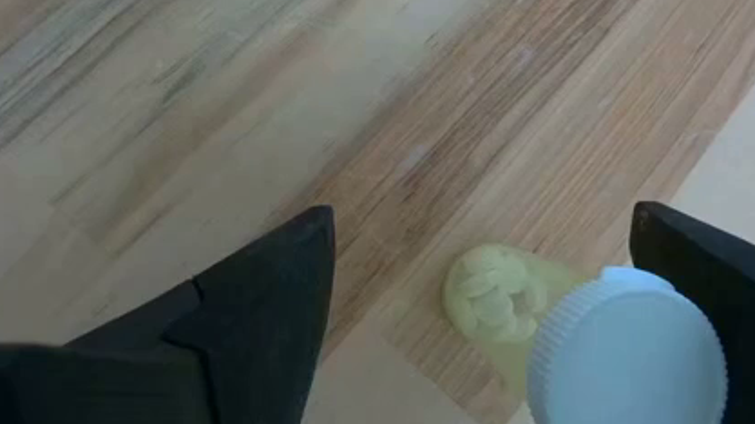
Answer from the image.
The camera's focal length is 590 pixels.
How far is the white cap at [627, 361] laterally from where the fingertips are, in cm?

1.3 to the right

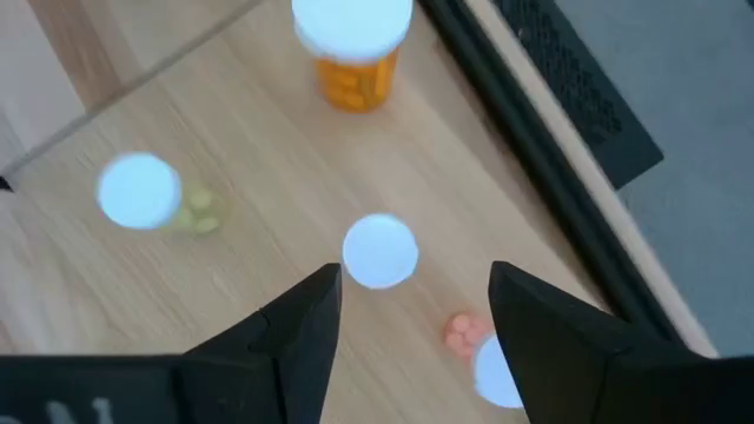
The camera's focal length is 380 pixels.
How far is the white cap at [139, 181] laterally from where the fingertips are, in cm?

9.6 to the left

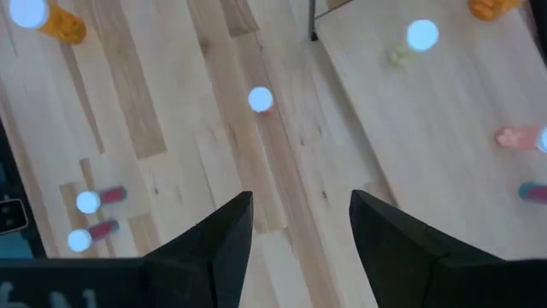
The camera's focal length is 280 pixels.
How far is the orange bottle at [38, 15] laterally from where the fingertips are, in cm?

28.9 to the left

